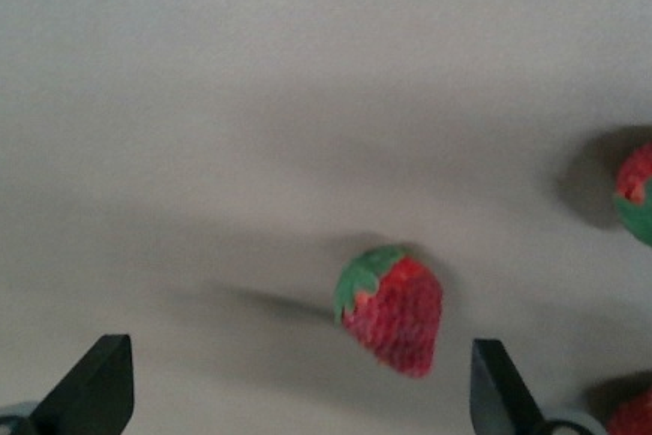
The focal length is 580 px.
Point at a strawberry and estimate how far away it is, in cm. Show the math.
Pixel: (387, 294)
Edges: (348, 264), (433, 342)
Apparent size = √((433 - 348)² + (342 - 264)²) = 115 px
Real size ≈ 3.4 cm
Depth = focal length · real size / apparent size = 580 · 3.4 / 115 = 17.1 cm
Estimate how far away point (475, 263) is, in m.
0.187
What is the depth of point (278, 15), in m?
0.174
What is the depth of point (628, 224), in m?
0.159
